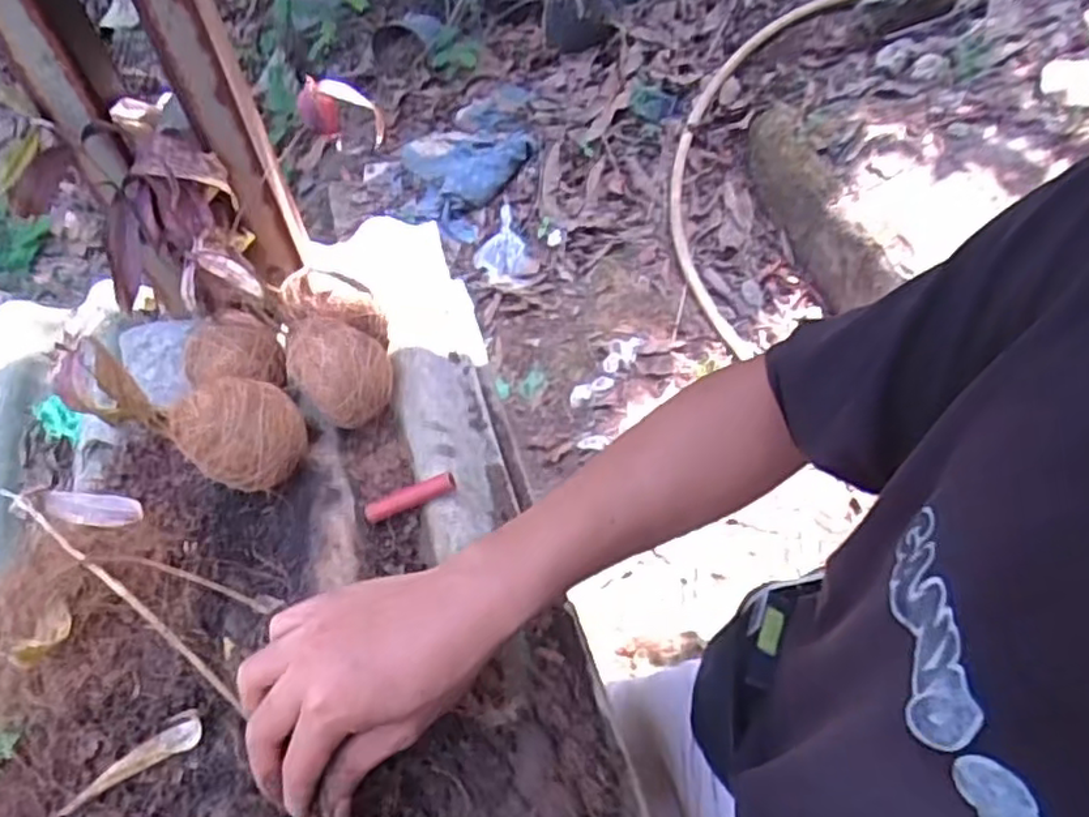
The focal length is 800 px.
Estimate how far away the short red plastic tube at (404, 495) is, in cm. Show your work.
Edge pixels: (364, 516), (455, 480)
Real size ≈ 6.1 cm
Size in pixels = √((455 − 364)² + (516 − 480)²) = 98 px
Depth = focal length × real size / size in pixels = 800 × 6.1 / 98 = 49.8 cm
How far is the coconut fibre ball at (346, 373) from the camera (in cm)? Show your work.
Edge pixels: (339, 320), (339, 428)
Real size ≈ 7.1 cm
Size in pixels = 428 − 320 = 108 px
Depth = focal length × real size / size in pixels = 800 × 7.1 / 108 = 52.6 cm
